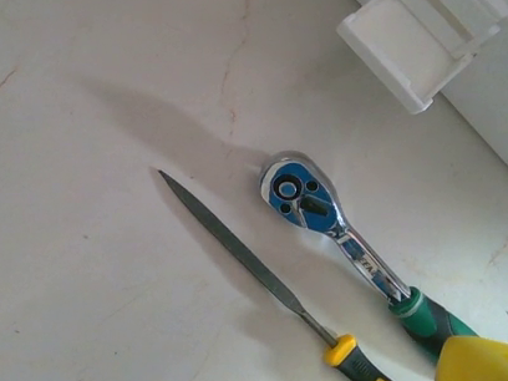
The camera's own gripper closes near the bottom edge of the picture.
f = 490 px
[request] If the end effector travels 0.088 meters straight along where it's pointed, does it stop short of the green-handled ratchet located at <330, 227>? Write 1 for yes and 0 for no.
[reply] 1
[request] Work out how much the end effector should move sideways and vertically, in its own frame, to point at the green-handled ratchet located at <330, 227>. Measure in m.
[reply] 0.065 right, 0.043 down
